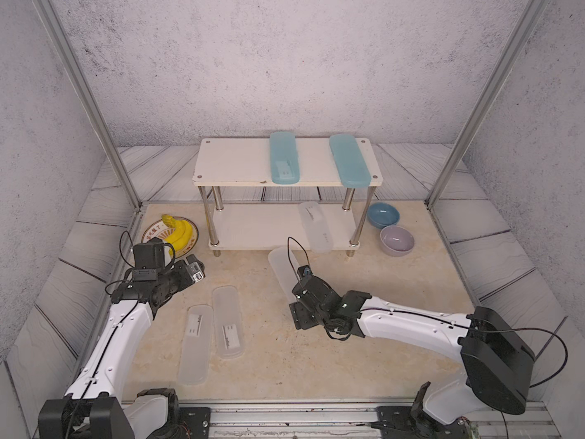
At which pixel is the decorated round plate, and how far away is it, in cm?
(157, 228), 114.5 cm
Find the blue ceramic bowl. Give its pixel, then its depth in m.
(381, 215), 1.169 m
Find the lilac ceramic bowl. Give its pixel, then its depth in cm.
(395, 240), 108.1 cm
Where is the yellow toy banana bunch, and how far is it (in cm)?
(180, 234), 106.5 cm
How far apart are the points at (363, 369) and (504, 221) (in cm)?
58.3
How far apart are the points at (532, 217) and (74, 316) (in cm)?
126.1
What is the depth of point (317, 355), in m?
0.858
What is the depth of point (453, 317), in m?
0.491
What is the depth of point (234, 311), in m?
0.938
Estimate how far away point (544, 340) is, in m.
0.771
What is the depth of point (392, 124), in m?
1.026
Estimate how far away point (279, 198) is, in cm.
126.2
